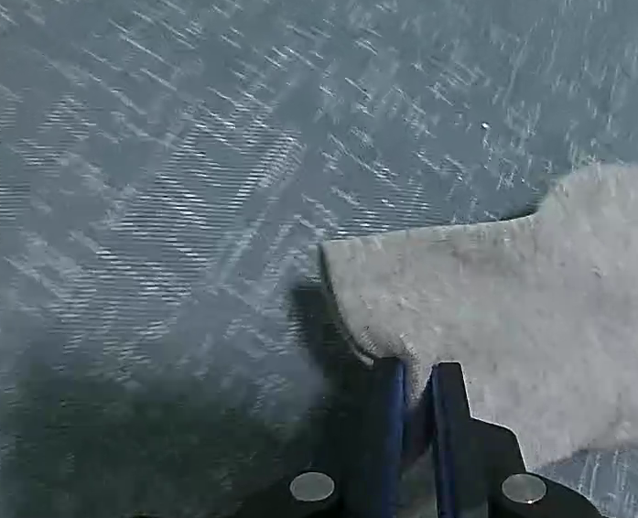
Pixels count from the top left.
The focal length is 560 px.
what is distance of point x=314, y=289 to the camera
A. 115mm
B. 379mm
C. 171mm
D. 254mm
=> C
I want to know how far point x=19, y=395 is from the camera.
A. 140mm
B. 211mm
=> A
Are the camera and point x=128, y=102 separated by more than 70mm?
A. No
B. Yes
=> B
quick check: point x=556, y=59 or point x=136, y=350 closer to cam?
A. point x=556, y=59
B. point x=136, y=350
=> B
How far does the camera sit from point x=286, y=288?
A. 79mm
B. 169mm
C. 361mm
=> B
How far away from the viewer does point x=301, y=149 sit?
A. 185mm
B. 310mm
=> A
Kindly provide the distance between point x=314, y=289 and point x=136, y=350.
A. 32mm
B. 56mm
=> B
